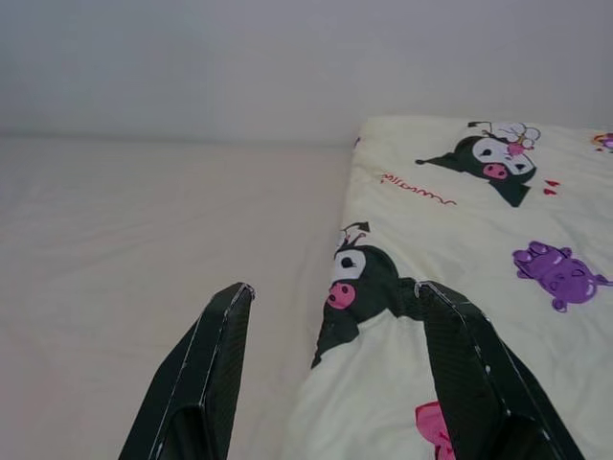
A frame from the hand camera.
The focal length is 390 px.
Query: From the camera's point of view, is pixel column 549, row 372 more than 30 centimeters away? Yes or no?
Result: yes
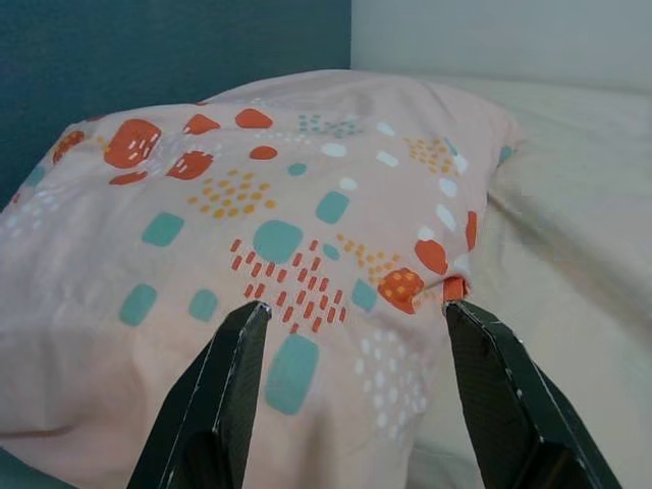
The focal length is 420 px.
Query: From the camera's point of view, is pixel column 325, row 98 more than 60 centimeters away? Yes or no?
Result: no
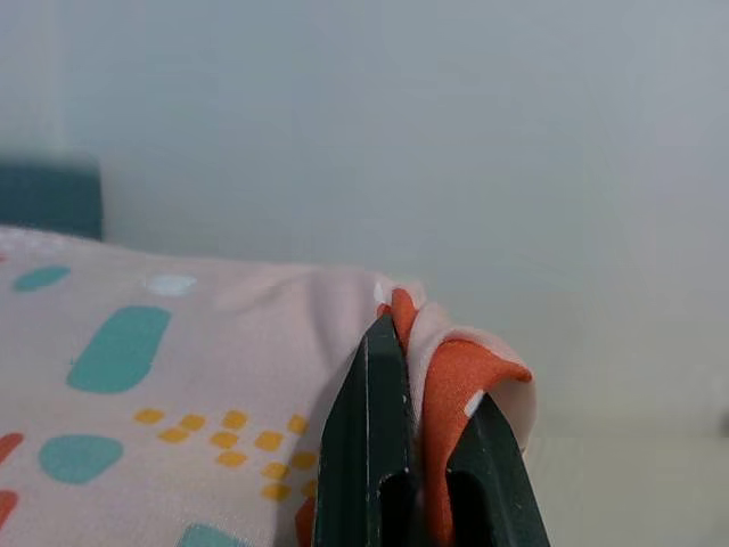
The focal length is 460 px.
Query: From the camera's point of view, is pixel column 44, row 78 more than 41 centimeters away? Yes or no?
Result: yes
